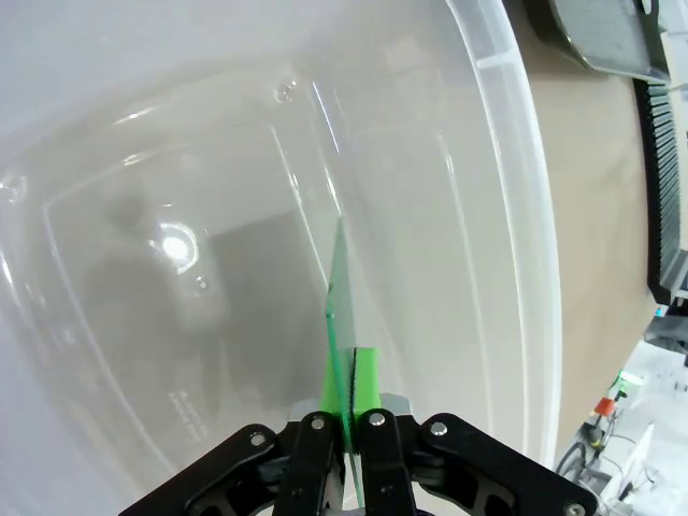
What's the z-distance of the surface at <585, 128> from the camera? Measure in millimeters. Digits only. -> 331
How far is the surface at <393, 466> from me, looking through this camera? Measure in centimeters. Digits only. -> 8.9
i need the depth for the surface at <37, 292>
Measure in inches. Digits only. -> 5.1
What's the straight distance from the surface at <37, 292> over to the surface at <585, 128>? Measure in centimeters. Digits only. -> 45.6
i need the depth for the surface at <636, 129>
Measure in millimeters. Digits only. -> 421
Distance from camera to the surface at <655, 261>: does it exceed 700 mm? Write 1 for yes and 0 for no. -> 0
